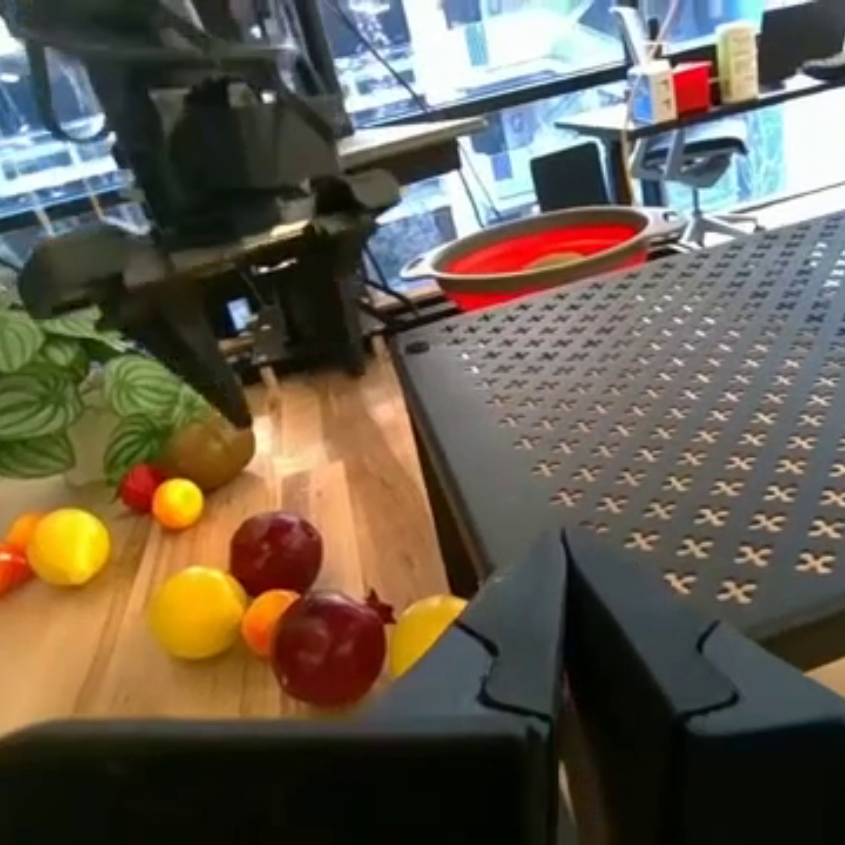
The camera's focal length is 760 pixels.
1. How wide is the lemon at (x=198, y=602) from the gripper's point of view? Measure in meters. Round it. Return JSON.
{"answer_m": 0.04}
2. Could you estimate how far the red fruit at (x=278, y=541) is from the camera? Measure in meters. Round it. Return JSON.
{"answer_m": 0.40}
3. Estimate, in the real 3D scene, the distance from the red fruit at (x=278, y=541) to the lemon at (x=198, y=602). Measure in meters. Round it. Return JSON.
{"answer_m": 0.05}
